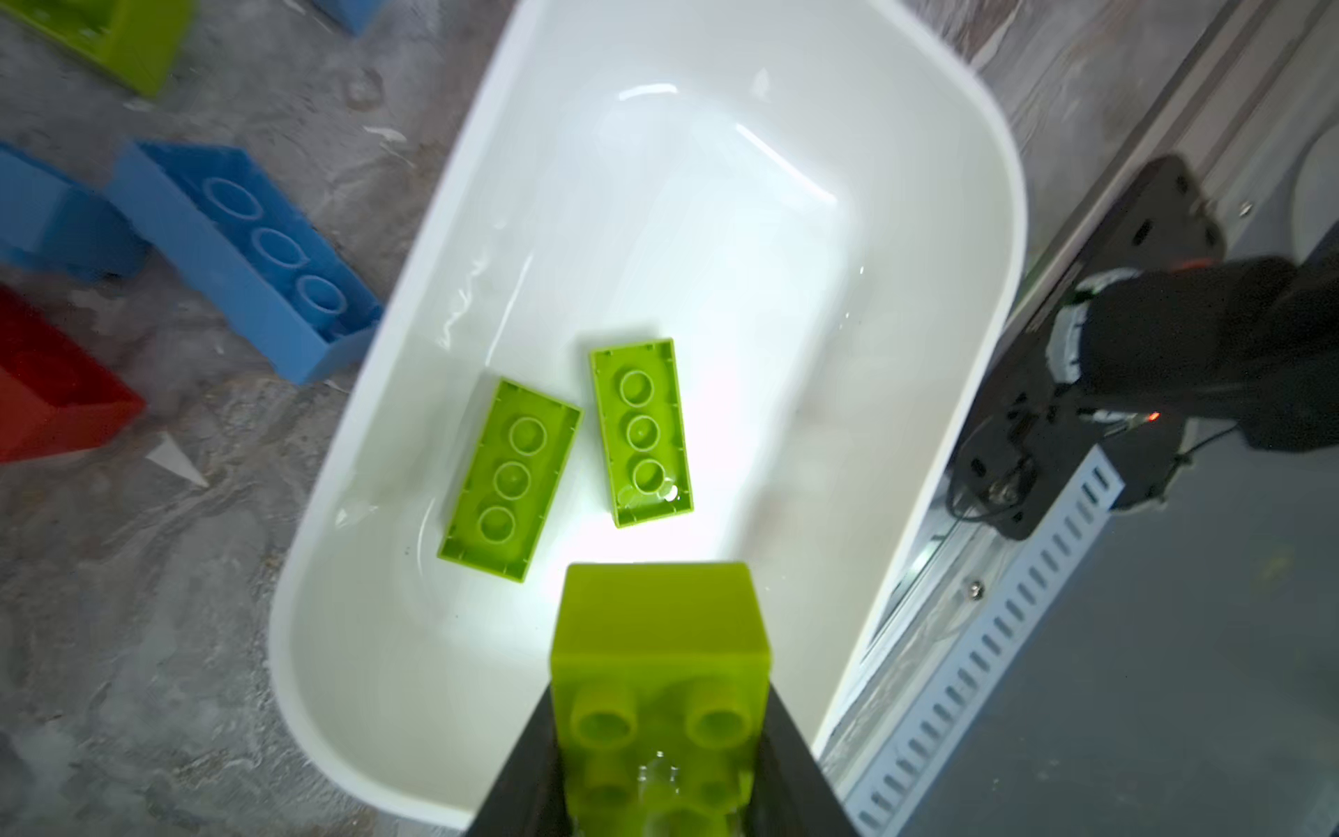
The small lime green lego at pixel (634, 370) is roughly 3.2 centimetres across.
Between the blue lego at pixel (197, 199) and the small lime green lego at pixel (634, 370), the distance is 13.1 centimetres.
The estimated length of the small lime green lego at pixel (634, 370) is 6.3 centimetres.
Judging by eye, the small lime green lego at pixel (634, 370) is 17.5 centimetres from the camera.
